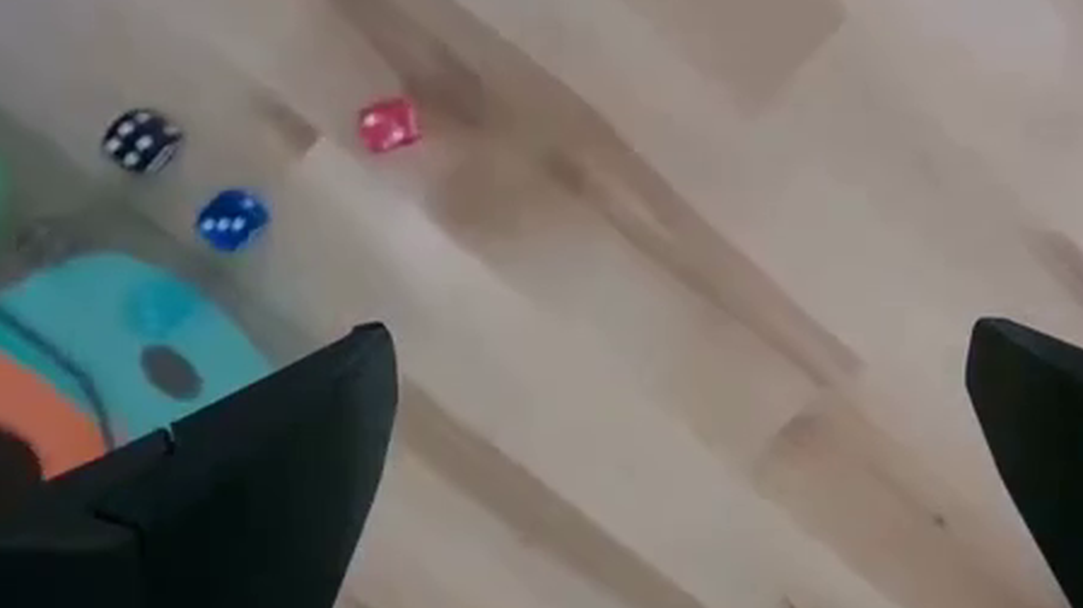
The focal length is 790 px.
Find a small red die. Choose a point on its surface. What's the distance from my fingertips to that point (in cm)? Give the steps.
Where the fingertips would meet: pixel (702, 374), depth: about 10.9 cm
Small red die: pixel (389, 119), depth: about 23.2 cm
Ahead = object depth - fingertip depth = 23.2 - 10.9 = 12.3 cm
Right of the fingertips: about -8.0 cm
Down from the fingertips: about -5.4 cm
Straight-line distance = sqrt(ahead^2 + right^2 + down^2) = sqrt(12.3^2 + (-8.0)^2 + (-5.4)^2) = 15.6 cm
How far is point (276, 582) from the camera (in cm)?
7.7
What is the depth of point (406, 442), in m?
0.256
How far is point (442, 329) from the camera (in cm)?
24.9
